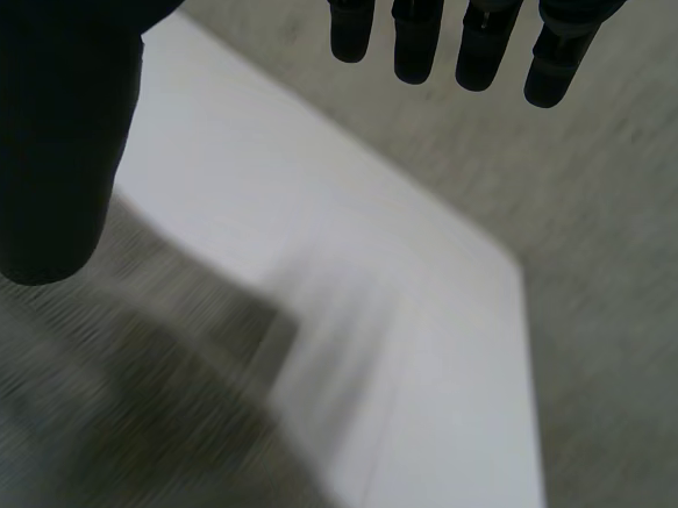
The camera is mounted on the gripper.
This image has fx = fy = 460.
Q: Does point x=598, y=164 lie beyond 0.37 metres of the camera? (yes/no)
A: Yes.
Q: What's the z-distance of point x=495, y=111 from the camera?
A: 0.580 metres.
Q: From the camera, how far is point x=312, y=464?
A: 0.248 metres.
Q: Give me the range from the camera to point x=572, y=260.
A: 0.647 metres.
Q: What's the camera's distance to point x=394, y=109?
A: 0.619 metres.
Q: how much further back is point x=321, y=119 compared to point x=318, y=341
A: 0.303 metres.
Q: So how far is point x=321, y=119 from point x=312, y=464?
A: 0.472 metres.
Q: How far would I have to move to get from point x=598, y=164 to point x=394, y=109 in a straight line?
A: 0.267 metres.
